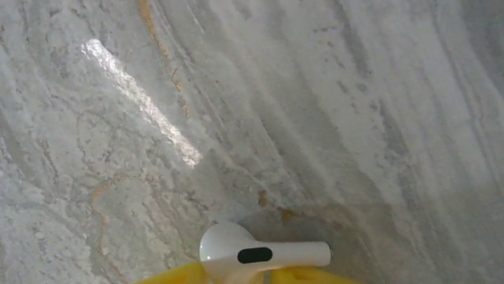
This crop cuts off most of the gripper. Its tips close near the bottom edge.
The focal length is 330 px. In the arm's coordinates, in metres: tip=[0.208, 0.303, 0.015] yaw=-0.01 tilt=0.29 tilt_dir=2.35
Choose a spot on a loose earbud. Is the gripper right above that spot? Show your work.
Loose earbud: at (235, 257)
Where the gripper would land: (240, 276)
Gap right in the image ≈ 0.000 m
Gap up in the image ≈ 0.010 m
Image right, in the arm's axes = (cos(yaw), sin(yaw)) = (cos(-0.01), sin(-0.01)) = (1.000, -0.010)
Image up, in the arm's axes = (-sin(yaw), cos(yaw)) = (0.010, 1.000)
Move = gap right × image right + gap up × image up = 0.000 × (1.000, -0.010) + 0.010 × (0.010, 1.000) = (0.000, 0.010) m
Target = tip + move = (0.208, 0.303) + (0.000, 0.010) = (0.208, 0.313) m
Length of the move = √(0.000² + 0.010²) = 0.010 m
Lined up (within 0.02 m)? 0.010 < 0.02, so yes
